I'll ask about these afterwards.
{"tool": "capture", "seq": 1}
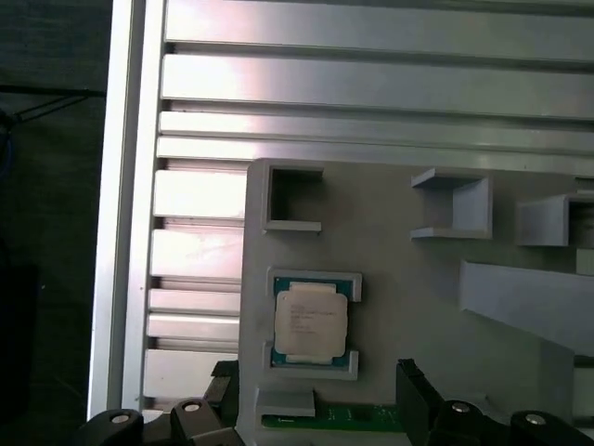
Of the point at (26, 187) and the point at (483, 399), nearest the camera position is the point at (483, 399).
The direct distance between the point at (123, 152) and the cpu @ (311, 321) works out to 6.6 in.
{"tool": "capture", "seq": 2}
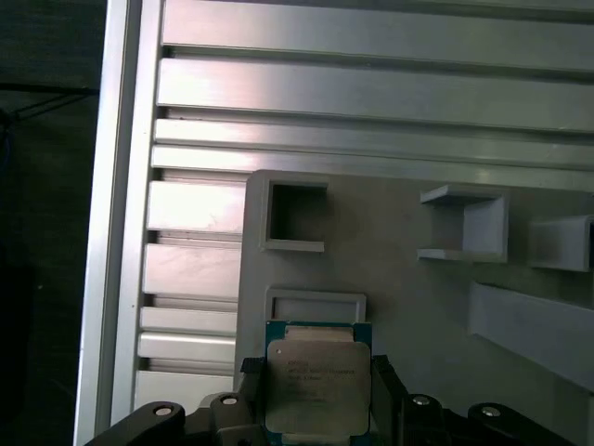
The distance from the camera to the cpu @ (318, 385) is 5.9 in.
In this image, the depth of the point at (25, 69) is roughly 43.6 in.
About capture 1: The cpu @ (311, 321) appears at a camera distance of 8.7 in.
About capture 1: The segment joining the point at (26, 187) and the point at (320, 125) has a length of 47.0 in.
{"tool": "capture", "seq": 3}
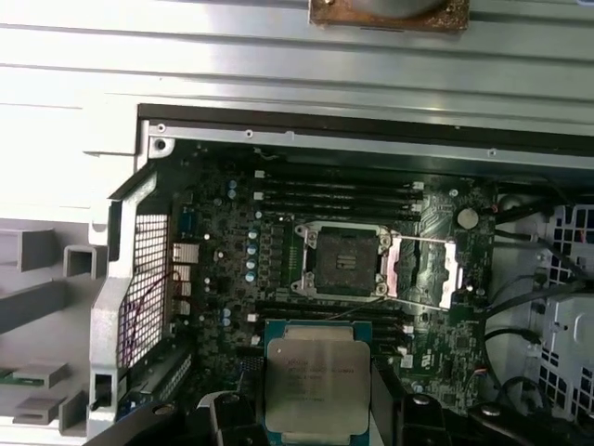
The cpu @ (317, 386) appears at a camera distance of 5.9 in.
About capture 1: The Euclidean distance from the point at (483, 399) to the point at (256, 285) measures 6.4 in.
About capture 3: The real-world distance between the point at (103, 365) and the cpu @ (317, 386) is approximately 5.4 in.
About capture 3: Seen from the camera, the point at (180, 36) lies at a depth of 14.7 in.
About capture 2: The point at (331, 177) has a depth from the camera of 9.0 in.
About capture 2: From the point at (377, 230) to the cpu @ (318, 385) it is 4.2 in.
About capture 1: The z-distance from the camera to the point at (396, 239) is 9.4 in.
